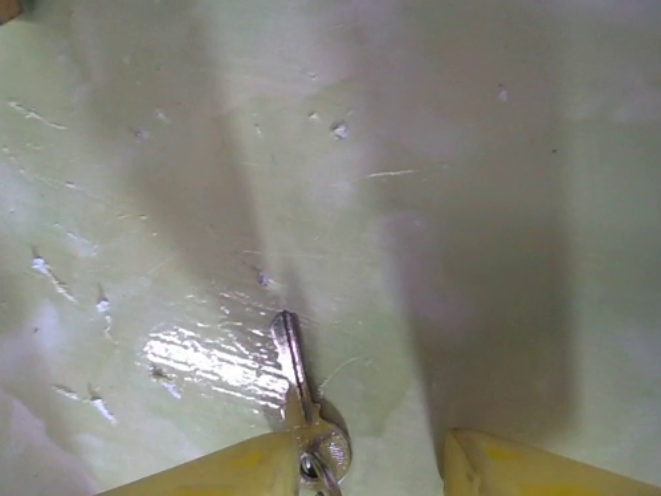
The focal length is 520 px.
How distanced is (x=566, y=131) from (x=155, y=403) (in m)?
0.096

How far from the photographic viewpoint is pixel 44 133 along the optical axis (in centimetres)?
11.5

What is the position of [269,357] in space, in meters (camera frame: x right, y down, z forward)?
(-0.012, 0.021, 0.102)

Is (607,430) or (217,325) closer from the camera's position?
(607,430)

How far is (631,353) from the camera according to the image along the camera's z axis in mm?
81

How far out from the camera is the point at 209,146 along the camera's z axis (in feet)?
0.337

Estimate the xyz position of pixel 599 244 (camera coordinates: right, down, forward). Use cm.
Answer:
(4.4, -0.1, 8.1)

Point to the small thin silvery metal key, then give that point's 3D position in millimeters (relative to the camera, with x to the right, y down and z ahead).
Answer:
(296,382), at (-7, 26, 100)

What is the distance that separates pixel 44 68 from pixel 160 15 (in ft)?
0.100

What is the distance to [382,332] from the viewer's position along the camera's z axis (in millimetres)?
94

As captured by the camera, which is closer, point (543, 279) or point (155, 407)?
point (543, 279)

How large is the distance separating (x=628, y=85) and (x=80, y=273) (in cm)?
11.2

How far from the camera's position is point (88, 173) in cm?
11.2

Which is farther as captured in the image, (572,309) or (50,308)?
(50,308)

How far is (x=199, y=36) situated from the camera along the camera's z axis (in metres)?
0.102

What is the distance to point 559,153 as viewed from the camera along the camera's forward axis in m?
0.082

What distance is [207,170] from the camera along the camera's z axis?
4.06 inches

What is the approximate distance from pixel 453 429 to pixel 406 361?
0.014m
